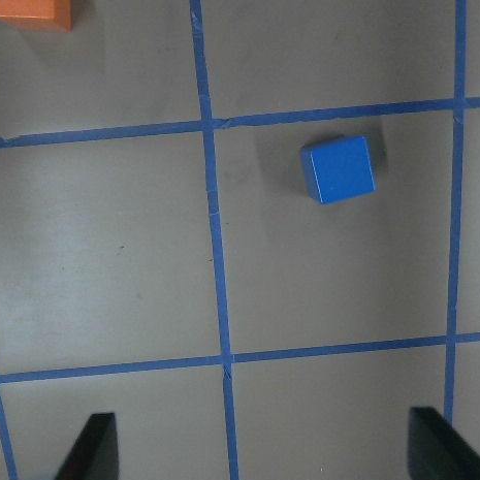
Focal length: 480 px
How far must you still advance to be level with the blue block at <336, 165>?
10.3 inches
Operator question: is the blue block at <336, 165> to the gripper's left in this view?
no
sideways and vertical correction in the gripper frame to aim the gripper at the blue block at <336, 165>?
right by 3.2 inches, up by 3.9 inches
